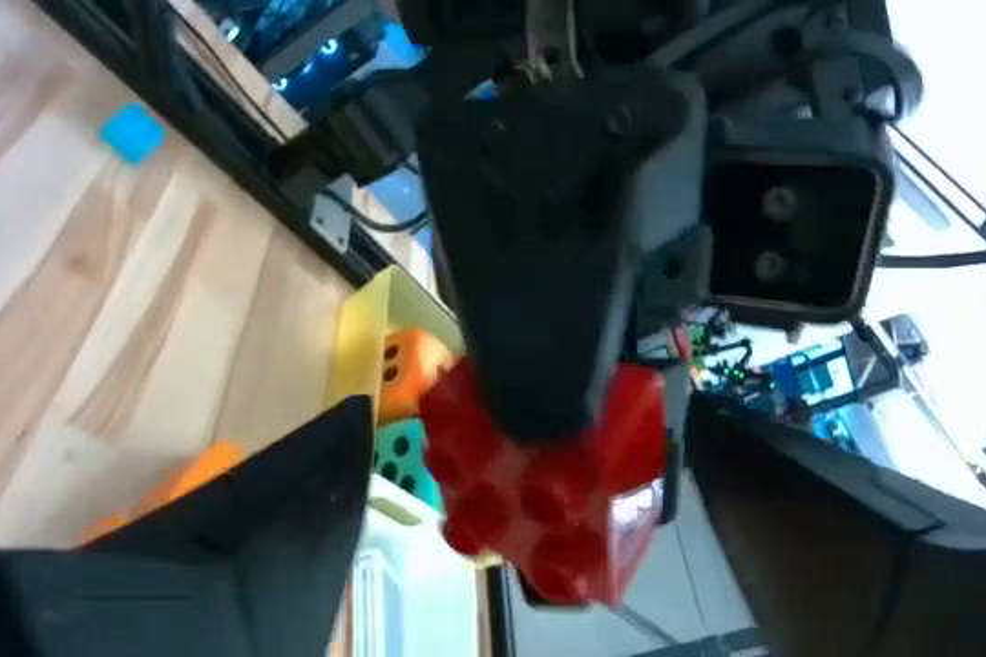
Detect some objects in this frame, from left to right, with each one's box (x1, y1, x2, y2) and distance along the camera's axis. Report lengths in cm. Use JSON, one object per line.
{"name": "blue toy", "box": [100, 104, 164, 164], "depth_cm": 42.9}
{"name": "yellow box", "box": [327, 266, 464, 526], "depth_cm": 59.3}
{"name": "white plastic tray", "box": [358, 474, 478, 657], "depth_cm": 46.2}
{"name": "blue toy", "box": [374, 418, 442, 513], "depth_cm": 48.5}
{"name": "orange dice", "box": [378, 328, 453, 425], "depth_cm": 52.8}

